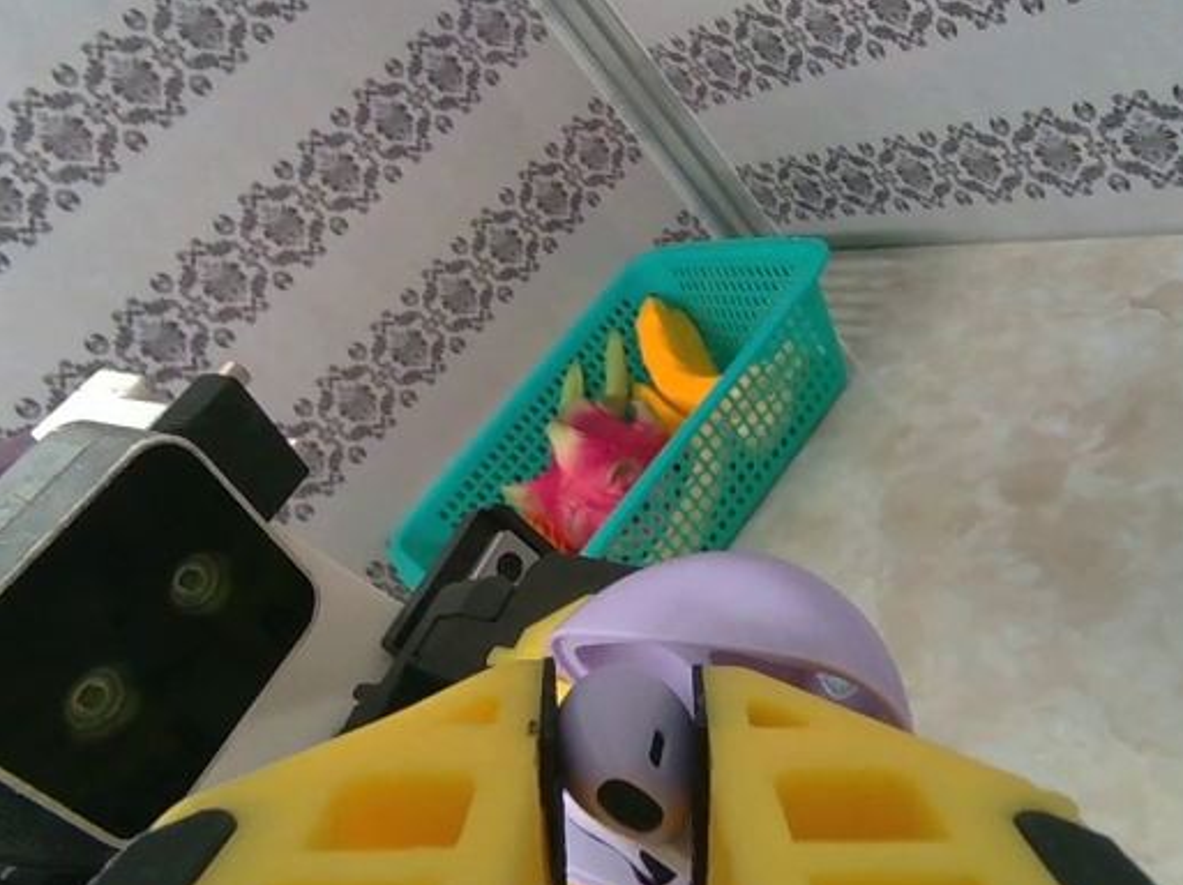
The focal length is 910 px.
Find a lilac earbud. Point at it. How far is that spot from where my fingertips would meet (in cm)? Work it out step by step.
Where the fingertips would meet: pixel (631, 716), depth ≈ 9.3 cm
Lilac earbud: pixel (628, 738), depth ≈ 8.8 cm
Ahead = object depth − fingertip depth = 8.8 − 9.3 = -0.5 cm
Right of the fingertips ≈ 0.0 cm
Down from the fingertips ≈ 0.0 cm
Distance = √(ahead² + right² + down²) = √((-0.5)² + 0.0² + 0.0²) = 0.5 cm
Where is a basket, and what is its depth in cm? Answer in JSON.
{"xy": [750, 293], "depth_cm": 72.5}
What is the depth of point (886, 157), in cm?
69.0
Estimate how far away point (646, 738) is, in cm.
8.8
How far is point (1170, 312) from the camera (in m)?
0.522
